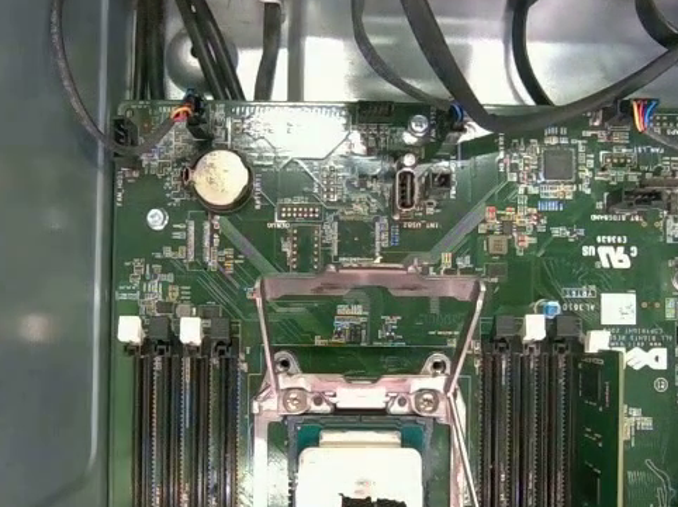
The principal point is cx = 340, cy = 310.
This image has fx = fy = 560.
1. Where is the coin battery located with respect to the camera? Answer as x, y, z in centimeters, with axes x right, y down, z forward.
(-4.2, -4.7, 19.8)
2. quick one: x, y, z of the cpu from the camera in centimeters? axes x right, y down, z forward.
(0.1, 5.4, 18.6)
3. What is the position of the socket in centimeters, measured from the camera along the axes x right, y down, z forward?
(0.6, 3.3, 19.8)
